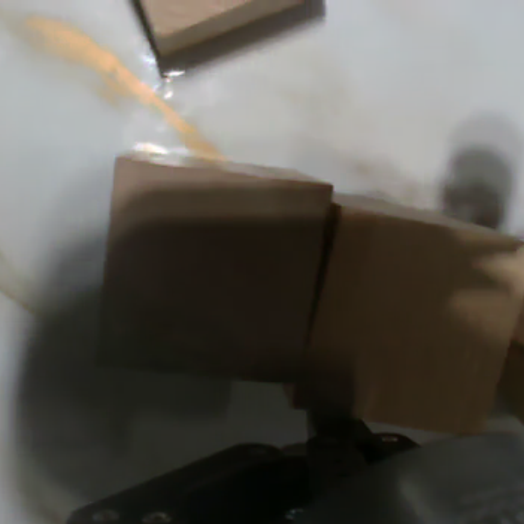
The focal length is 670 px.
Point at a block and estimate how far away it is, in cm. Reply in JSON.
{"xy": [217, 223], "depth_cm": 17.9}
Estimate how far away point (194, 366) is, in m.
0.187
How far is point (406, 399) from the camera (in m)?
0.196
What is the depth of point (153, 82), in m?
0.228
